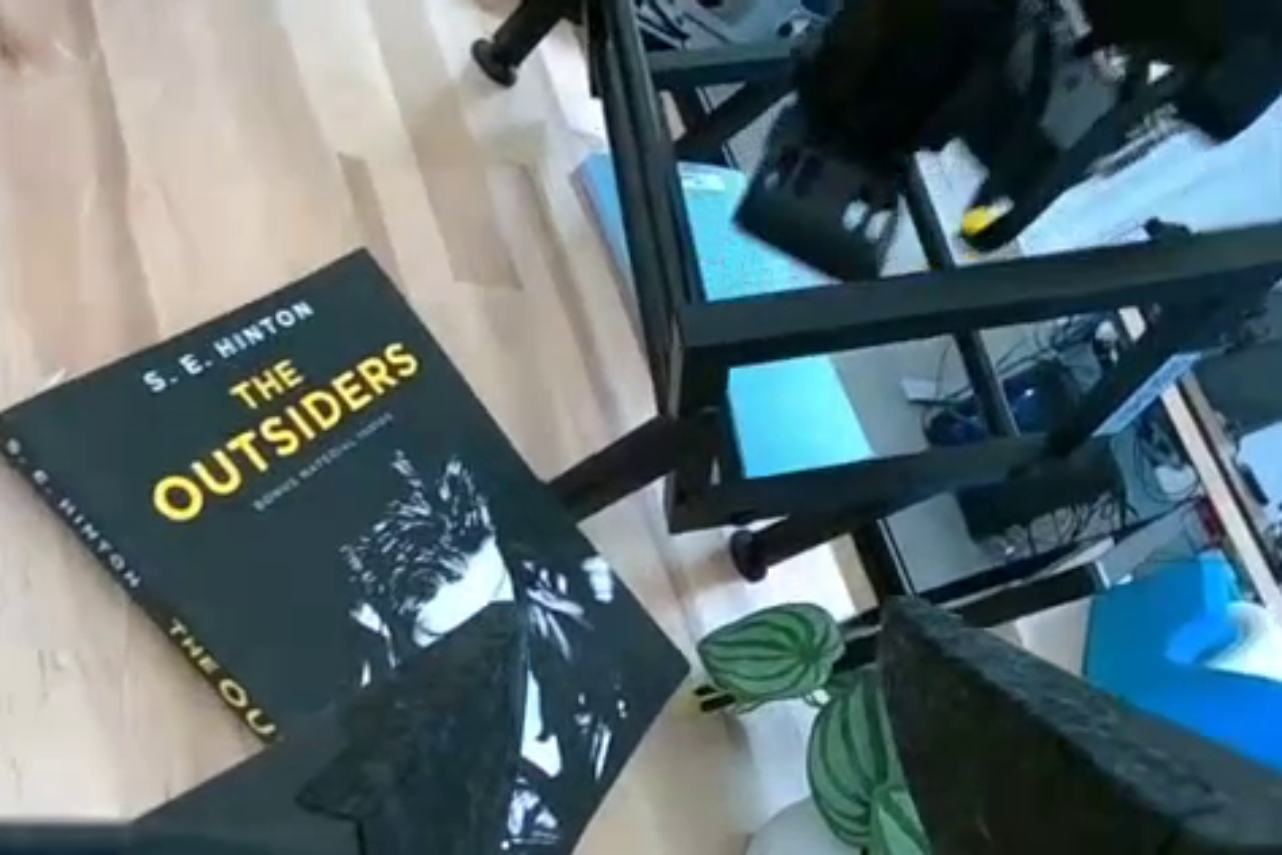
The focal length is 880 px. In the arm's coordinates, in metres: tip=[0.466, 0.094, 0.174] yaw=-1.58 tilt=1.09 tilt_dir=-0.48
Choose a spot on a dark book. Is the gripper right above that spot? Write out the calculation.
Dark book: at (274, 464)
Going straight down, the gripper lands at: (200, 833)
Offset right in the image ≈ -0.010 m, after correcting for the viewing angle (in raw pixels, the point is right of the landing spot)
Offset up in the image ≈ 0.107 m
Image right, in the arm's axes = (cos(yaw), sin(yaw)) = (cos(-1.58), sin(-1.58)) = (-0.009, -1.000)
Image up, in the arm's axes = (-sin(yaw), cos(yaw)) = (1.000, -0.009)
Move = offset right × image right + offset up × image up = -0.010 × (-0.009, -1.000) + 0.107 × (1.000, -0.009) = (0.107, 0.009) m
Target = tip + move = (0.466, 0.094) + (0.107, 0.009) = (0.573, 0.103) m
Length of the move = √(0.107² + 0.009²) = 0.107 m
Lined up (within 0.02 m)? 0.107 ≥ 0.02, so no
